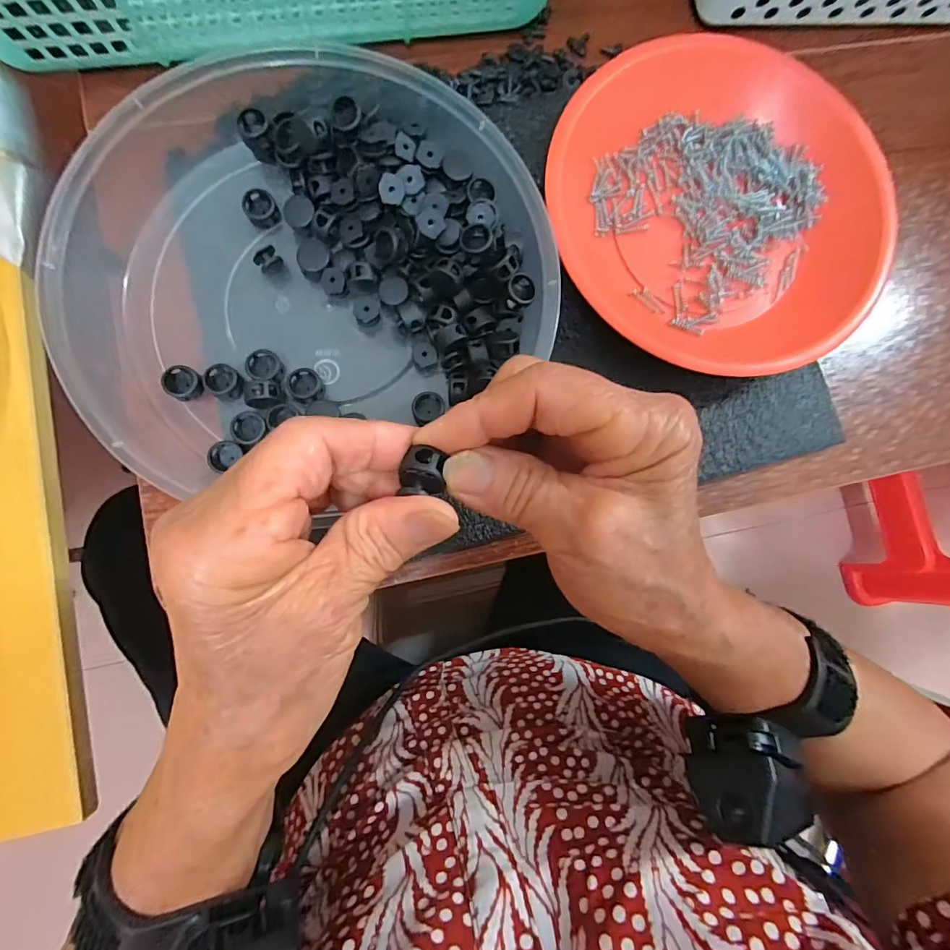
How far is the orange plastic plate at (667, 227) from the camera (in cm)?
25.7
